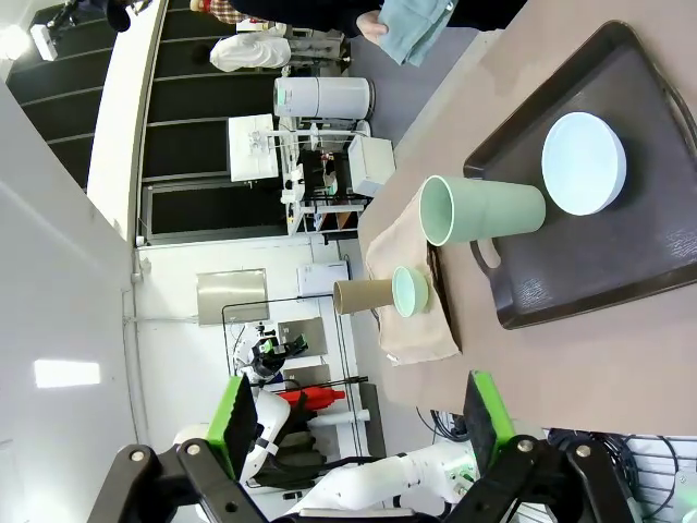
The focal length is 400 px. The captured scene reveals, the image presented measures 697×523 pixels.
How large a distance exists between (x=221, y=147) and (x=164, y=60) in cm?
145.9

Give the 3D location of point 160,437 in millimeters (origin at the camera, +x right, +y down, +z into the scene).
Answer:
(-2203, 1909, 3868)

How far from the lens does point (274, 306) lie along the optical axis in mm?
4504

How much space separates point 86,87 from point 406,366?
15.812 ft

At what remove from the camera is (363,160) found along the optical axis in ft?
9.165

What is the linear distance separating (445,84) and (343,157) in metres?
1.400

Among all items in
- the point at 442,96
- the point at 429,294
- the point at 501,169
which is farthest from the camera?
the point at 442,96

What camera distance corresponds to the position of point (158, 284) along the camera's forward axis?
4.257 m

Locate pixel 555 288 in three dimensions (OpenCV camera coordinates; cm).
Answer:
(27.6, 2.5, 49.1)

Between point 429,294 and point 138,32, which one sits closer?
point 429,294

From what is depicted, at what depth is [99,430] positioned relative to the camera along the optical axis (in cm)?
266.9

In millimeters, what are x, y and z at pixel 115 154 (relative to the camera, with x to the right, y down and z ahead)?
(-2618, -1277, 3685)

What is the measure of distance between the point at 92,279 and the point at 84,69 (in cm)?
279.3

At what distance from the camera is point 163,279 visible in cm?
428.5

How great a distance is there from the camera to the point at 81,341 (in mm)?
2600

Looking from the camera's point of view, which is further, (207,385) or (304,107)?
(207,385)

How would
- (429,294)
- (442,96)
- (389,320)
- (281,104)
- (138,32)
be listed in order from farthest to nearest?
(138,32)
(281,104)
(442,96)
(389,320)
(429,294)

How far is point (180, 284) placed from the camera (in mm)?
4312

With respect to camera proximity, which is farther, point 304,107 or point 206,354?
point 206,354

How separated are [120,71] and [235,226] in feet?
8.008

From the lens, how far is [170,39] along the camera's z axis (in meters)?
4.081

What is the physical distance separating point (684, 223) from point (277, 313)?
440.7 centimetres

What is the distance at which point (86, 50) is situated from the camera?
3.559 metres
